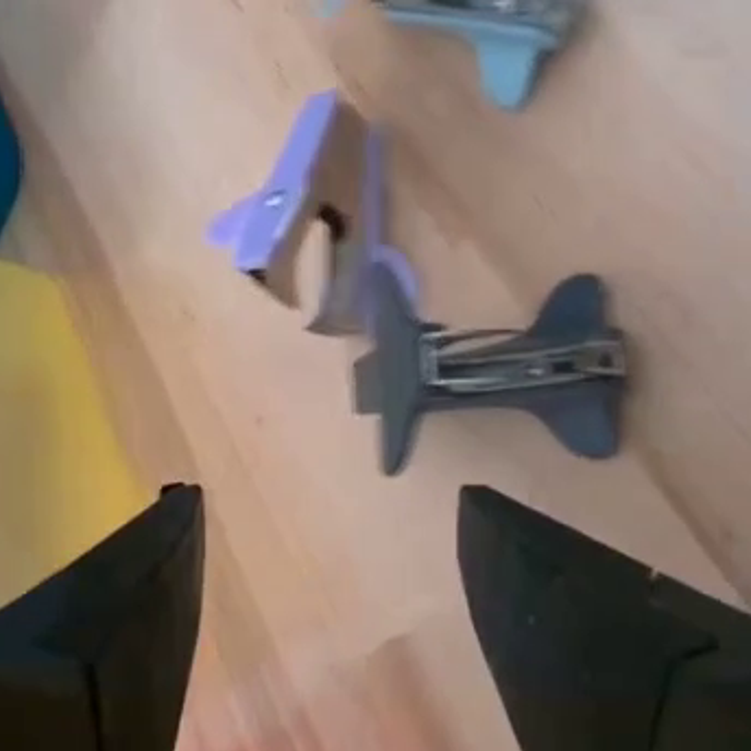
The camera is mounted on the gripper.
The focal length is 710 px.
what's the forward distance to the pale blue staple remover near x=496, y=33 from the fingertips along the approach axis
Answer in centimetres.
Approximately 6.8 centimetres.
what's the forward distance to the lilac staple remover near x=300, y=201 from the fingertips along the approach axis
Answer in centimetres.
Approximately 6.0 centimetres.
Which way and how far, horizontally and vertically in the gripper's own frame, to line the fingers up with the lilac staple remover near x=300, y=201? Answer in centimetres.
Move the gripper 0.4 centimetres left and 4.4 centimetres up.
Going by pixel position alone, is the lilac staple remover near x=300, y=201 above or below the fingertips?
The lilac staple remover near x=300, y=201 appears above the fingertips in the picture.
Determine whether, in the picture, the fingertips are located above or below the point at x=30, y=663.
The fingertips appear above the point at x=30, y=663 in the picture.
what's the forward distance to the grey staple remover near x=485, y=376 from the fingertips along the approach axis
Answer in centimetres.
Approximately 3.6 centimetres.
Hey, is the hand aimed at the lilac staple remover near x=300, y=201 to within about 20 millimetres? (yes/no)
No.
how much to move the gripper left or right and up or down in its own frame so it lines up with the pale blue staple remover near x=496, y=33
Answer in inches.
You'd move 1.4 inches right and 3.0 inches up.
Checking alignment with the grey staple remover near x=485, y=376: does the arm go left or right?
It's right for the grey staple remover near x=485, y=376.
